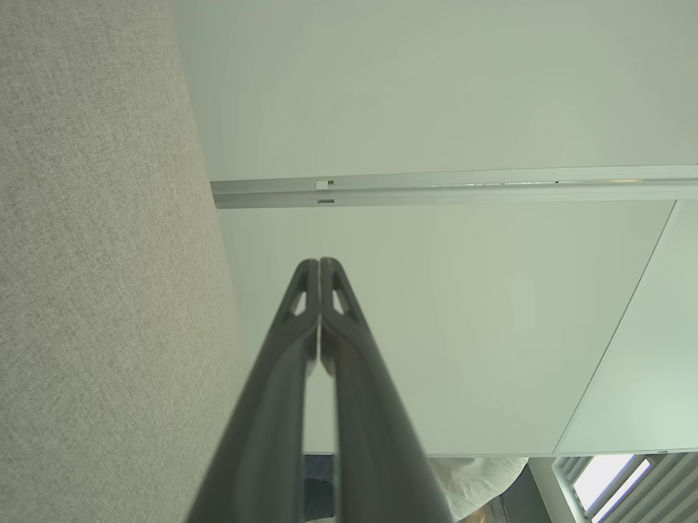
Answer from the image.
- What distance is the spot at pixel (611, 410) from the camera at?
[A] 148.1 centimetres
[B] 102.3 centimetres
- [B]
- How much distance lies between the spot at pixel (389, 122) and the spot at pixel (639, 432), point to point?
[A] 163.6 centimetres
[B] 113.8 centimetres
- [B]
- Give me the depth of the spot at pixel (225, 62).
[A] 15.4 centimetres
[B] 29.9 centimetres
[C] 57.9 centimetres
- [C]
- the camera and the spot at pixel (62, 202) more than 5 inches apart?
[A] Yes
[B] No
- [A]
